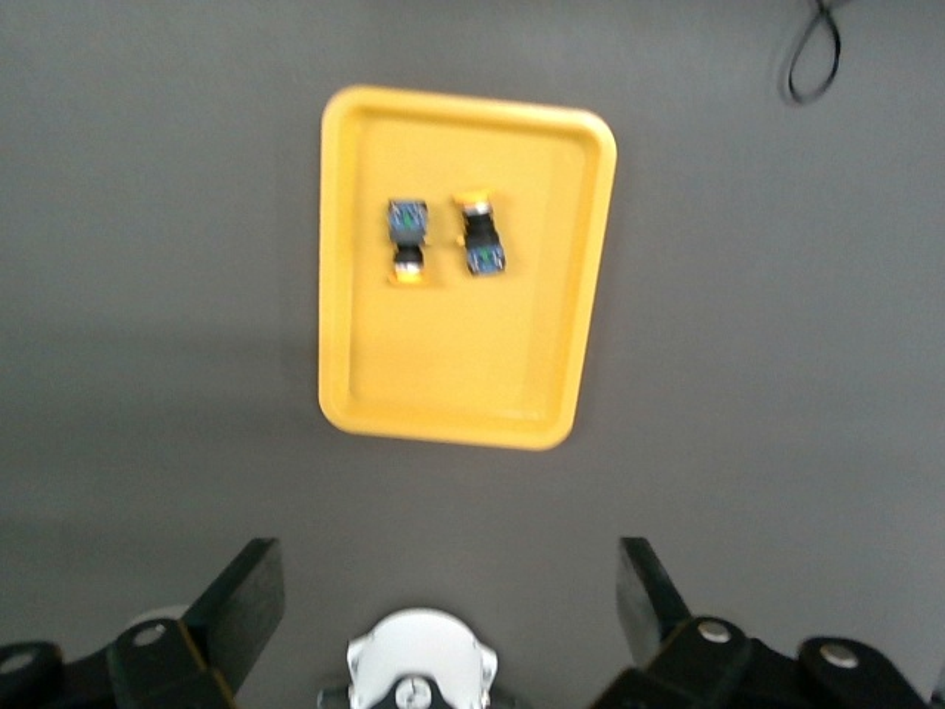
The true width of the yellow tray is 26.4 cm.
